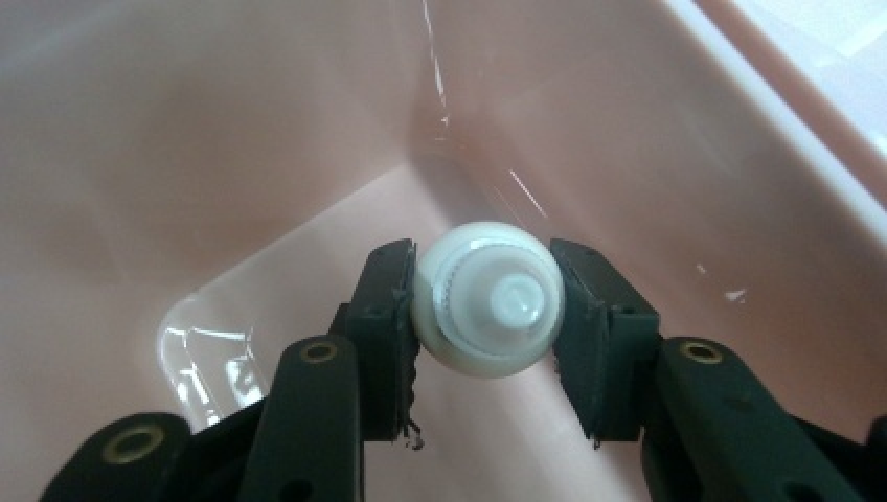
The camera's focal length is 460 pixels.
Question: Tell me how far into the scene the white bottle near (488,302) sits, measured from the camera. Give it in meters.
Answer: The white bottle near (488,302) sits about 0.081 m away.

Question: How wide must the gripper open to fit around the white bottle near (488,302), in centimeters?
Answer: About 2.8 cm.

